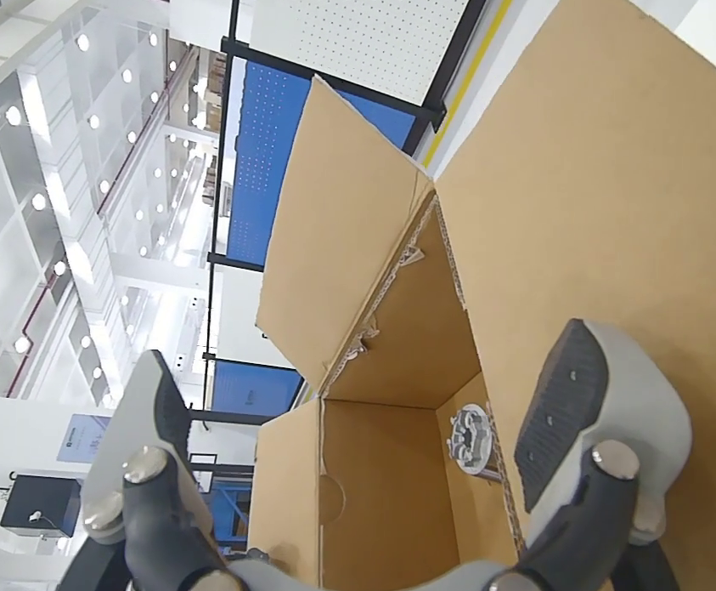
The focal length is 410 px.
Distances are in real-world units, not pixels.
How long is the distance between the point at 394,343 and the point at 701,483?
0.983 ft

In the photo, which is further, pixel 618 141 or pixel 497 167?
pixel 497 167

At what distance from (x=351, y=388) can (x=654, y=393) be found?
1.287 feet

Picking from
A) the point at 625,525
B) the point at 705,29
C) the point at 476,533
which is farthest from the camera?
the point at 476,533

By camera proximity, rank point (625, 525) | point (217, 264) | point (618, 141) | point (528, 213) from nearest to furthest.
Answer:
point (625, 525) → point (618, 141) → point (528, 213) → point (217, 264)

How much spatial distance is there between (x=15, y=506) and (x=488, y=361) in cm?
407.4

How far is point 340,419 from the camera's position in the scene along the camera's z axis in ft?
1.499

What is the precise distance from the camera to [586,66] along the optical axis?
138mm

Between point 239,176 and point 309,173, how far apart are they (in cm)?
206.5

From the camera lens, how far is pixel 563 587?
0.180 feet

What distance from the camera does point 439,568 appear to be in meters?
0.386

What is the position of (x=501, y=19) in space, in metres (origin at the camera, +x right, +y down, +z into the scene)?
(0.674, -1.298, 1.899)

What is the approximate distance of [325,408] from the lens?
0.461m

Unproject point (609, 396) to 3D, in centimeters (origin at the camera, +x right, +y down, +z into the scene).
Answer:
(4.6, 2.0, 7.2)

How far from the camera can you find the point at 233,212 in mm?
2368

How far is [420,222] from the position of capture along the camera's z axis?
0.271 meters

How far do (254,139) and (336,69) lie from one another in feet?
1.830

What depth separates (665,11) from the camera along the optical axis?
999 mm

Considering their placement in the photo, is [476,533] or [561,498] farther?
[476,533]

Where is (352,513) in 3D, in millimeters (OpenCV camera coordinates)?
(-8, 221, 401)

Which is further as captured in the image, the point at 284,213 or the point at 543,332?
the point at 284,213

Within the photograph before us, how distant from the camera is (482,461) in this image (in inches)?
12.51

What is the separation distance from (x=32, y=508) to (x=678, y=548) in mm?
4078
